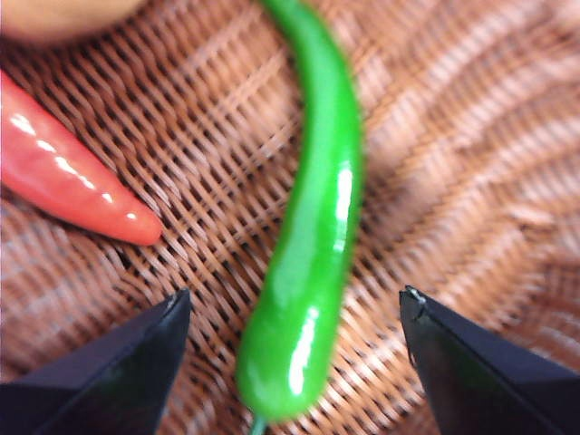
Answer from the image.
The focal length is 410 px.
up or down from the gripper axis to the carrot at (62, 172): up
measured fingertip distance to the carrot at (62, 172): 93 mm
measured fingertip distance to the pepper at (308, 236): 23 mm
